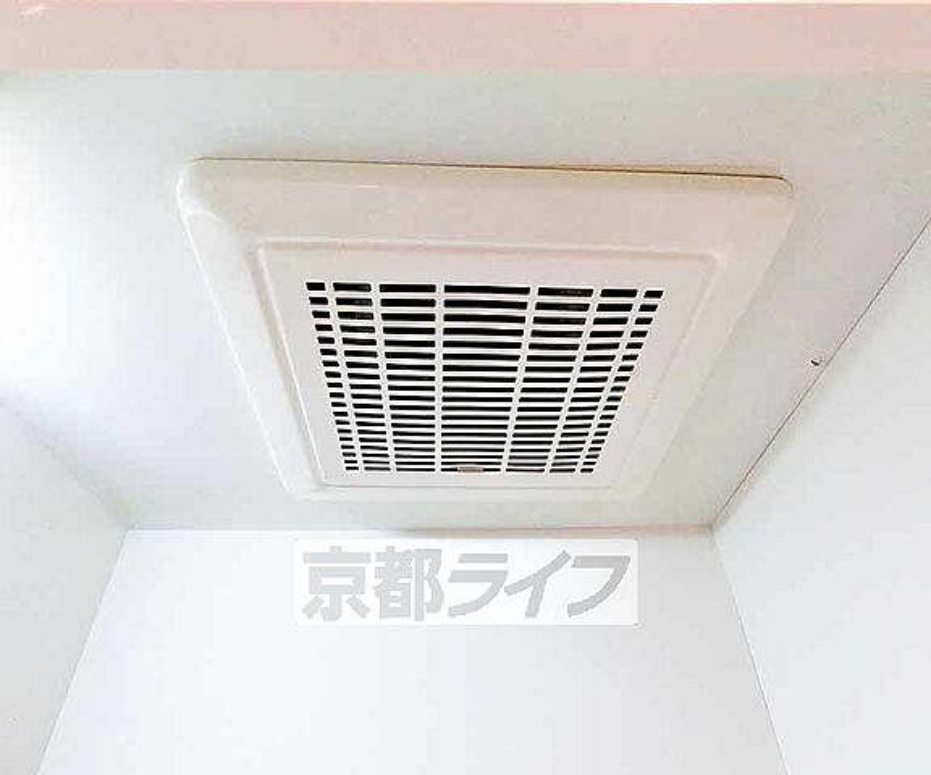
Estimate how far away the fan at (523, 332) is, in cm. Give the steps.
Edges: (180, 212), (795, 212)
Real size ~ 50.6 cm
Size in pixels = 795 - 180 = 615 px
Focal length ~ 530 px
Depth = focal length * real size / size in pixels = 530 * 50.6 / 615 = 43.6 cm
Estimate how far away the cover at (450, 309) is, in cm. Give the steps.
Edges: (179, 212), (791, 227)
Real size ~ 50.3 cm
Size in pixels = sqrt((791 - 179)**2 + (227 - 212)**2) = 612 px
Depth = focal length * real size / size in pixels = 530 * 50.3 / 612 = 43.6 cm
